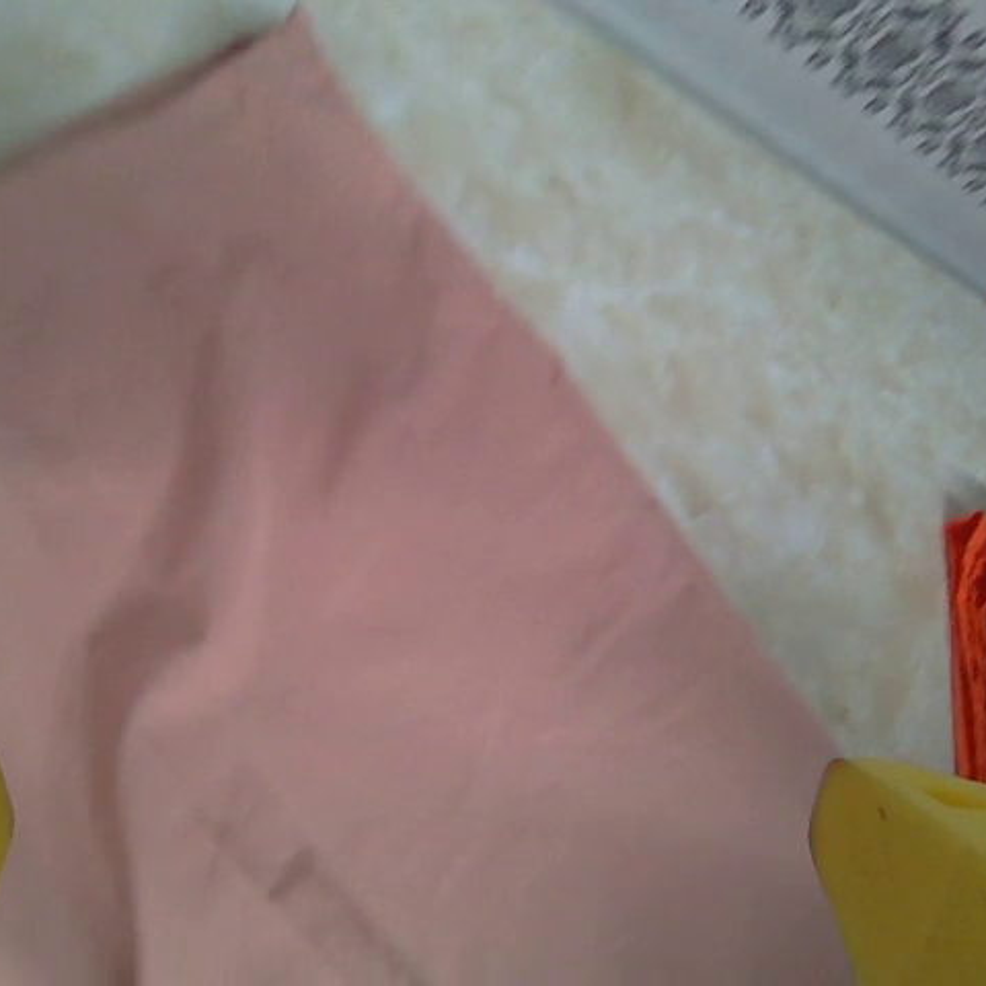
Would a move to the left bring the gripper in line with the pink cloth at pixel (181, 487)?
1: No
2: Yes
2
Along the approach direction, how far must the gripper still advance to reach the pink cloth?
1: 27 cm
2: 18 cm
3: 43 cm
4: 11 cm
2
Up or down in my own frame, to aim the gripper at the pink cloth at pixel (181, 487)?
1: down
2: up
1
